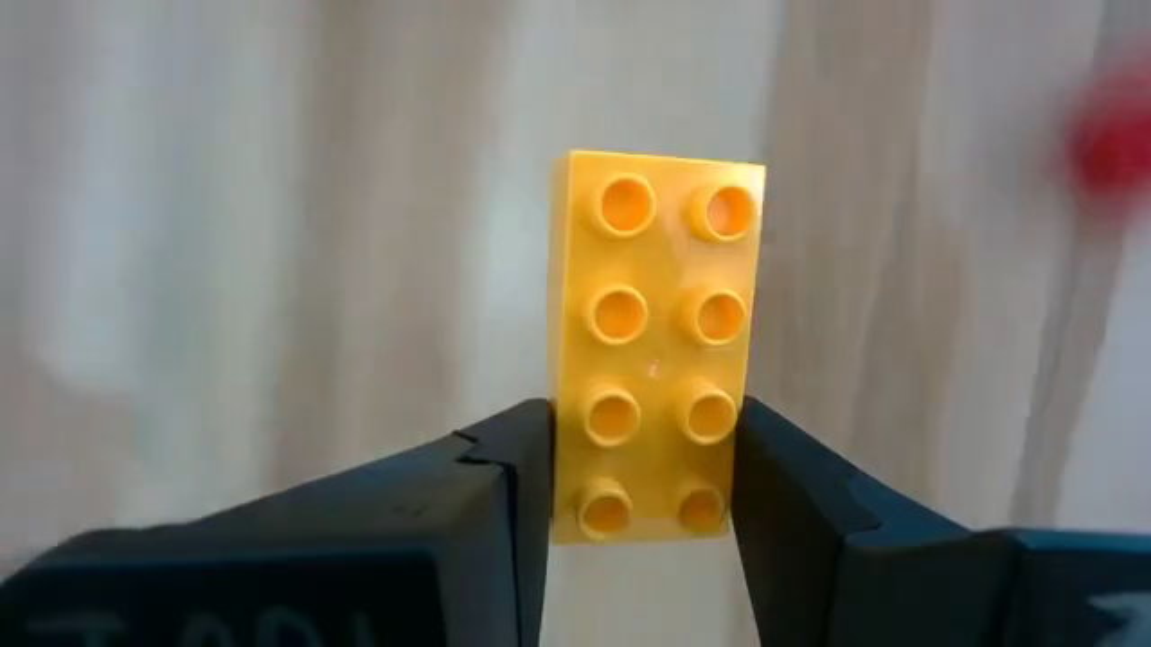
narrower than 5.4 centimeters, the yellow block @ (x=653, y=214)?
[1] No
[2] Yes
2
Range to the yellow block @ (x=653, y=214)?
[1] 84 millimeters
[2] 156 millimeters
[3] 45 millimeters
1
